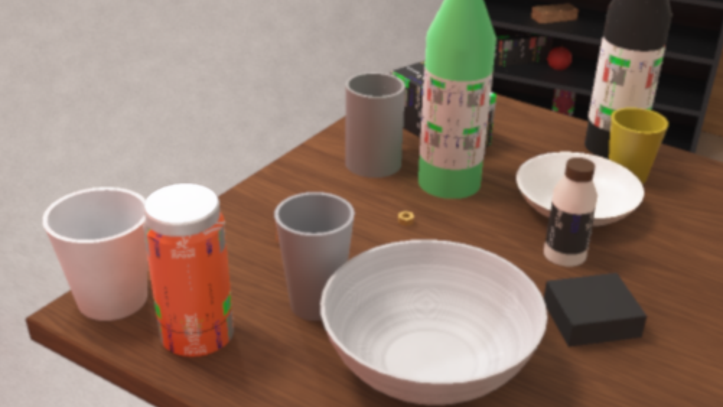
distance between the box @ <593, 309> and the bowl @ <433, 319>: 153 mm
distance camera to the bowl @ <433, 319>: 840 mm
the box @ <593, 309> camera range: 823 mm
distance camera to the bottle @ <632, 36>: 1038 mm
